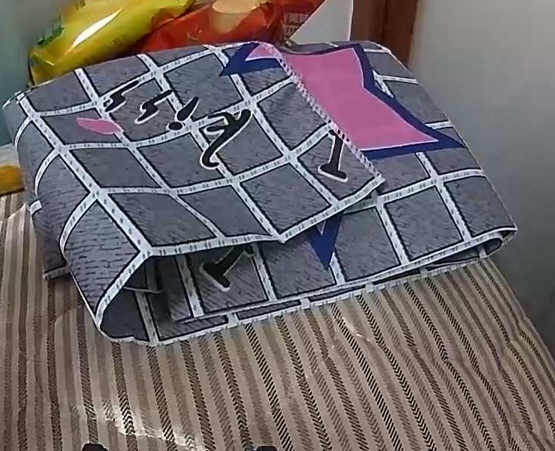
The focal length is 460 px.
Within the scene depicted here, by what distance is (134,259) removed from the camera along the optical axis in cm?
16.6

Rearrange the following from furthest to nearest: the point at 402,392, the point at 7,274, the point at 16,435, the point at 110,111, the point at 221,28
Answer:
the point at 221,28 > the point at 110,111 > the point at 7,274 > the point at 402,392 > the point at 16,435

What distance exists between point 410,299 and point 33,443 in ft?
0.664

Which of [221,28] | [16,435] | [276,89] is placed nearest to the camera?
[16,435]

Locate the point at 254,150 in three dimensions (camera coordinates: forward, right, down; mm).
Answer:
(260, -12, -43)

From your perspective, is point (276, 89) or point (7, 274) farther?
point (276, 89)

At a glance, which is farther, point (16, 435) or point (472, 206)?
point (472, 206)

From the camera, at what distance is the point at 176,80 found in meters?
0.263

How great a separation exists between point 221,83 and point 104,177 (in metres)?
0.104

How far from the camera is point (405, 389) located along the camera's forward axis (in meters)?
0.203

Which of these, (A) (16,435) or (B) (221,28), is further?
(B) (221,28)

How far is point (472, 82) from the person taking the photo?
0.417 meters

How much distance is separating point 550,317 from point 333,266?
0.252 metres

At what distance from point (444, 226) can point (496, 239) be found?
33 mm

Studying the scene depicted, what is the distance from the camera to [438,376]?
212 mm

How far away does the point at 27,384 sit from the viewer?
0.589ft

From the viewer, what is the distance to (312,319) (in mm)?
226

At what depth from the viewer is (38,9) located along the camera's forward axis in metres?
0.376

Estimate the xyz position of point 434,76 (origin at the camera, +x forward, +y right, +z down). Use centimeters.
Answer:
(47.0, 17.4, -16.9)

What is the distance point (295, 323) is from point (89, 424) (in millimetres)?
108

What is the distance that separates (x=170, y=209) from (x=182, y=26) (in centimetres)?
18.8

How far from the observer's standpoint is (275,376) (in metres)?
0.199

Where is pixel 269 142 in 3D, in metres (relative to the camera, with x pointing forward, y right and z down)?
(0.266, -0.003, -0.048)
